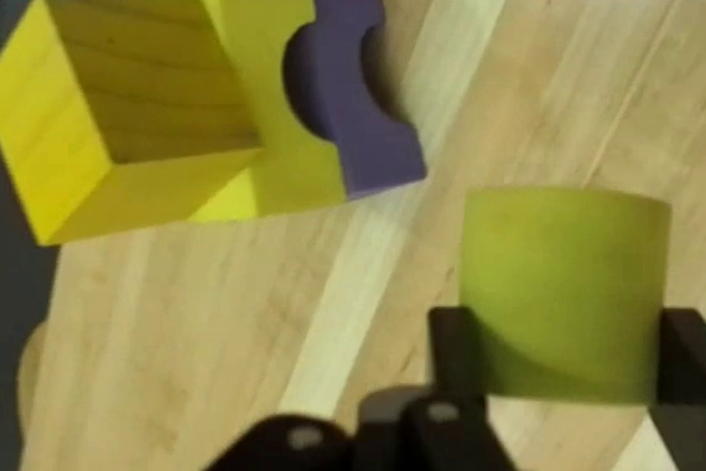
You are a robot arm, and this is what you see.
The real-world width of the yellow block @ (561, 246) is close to 3.6 cm.
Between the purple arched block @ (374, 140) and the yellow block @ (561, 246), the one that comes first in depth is the yellow block.
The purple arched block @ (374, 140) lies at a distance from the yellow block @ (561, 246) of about 15.8 cm.
